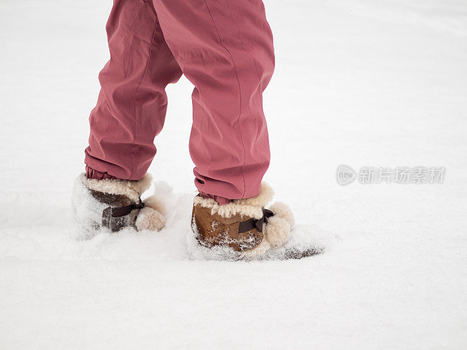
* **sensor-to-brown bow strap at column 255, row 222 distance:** 682 mm
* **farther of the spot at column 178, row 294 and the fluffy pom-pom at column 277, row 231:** The fluffy pom-pom at column 277, row 231
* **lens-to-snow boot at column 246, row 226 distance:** 673 mm
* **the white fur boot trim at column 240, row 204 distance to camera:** 669 mm
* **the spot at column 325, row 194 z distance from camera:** 944 mm
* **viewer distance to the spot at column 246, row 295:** 590 mm
